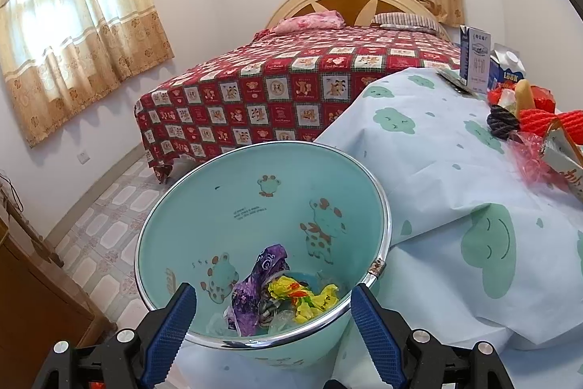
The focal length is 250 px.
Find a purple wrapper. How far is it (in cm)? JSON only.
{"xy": [242, 314], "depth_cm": 31.9}
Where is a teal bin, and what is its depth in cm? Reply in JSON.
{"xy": [304, 197], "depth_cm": 30.6}
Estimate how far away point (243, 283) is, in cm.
34.5
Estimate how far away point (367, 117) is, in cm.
25.7
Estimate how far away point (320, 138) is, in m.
0.379
